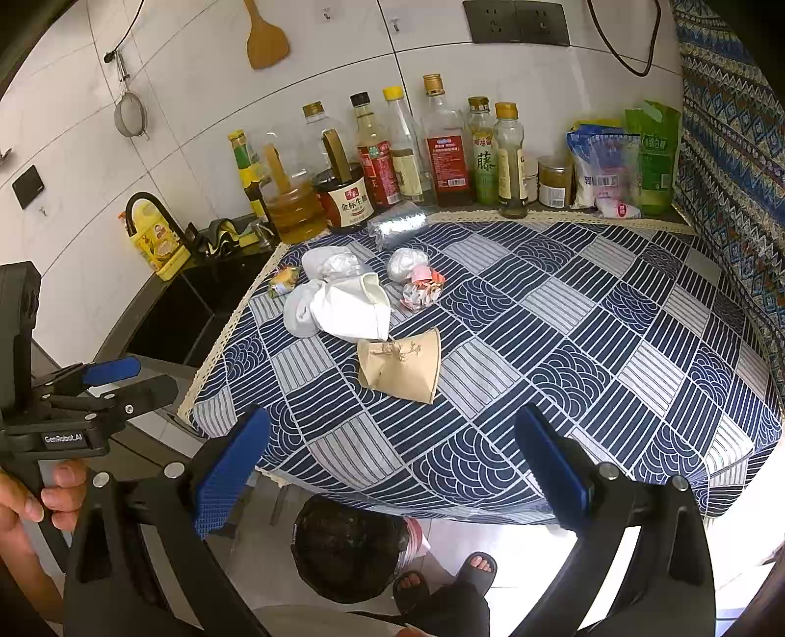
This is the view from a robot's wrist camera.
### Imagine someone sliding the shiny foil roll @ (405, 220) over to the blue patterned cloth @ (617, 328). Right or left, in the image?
right

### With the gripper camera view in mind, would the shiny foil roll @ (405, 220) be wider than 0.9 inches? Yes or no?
yes

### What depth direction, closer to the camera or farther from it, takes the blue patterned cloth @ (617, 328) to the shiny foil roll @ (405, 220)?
farther

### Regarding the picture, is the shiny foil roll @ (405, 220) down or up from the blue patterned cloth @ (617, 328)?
up

